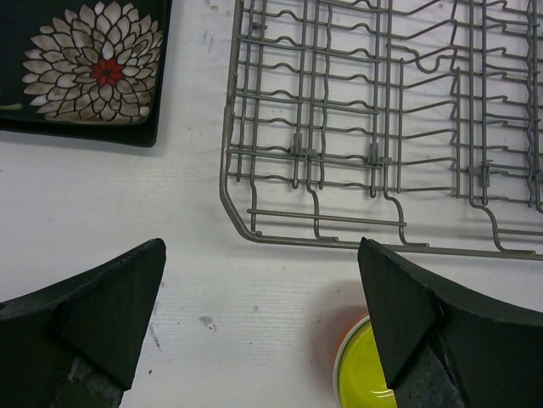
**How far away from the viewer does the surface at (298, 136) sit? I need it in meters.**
Approximately 0.336 m.

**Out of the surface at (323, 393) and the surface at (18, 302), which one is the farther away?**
The surface at (323, 393).

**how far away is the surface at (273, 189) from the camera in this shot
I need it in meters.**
Approximately 0.336 m.

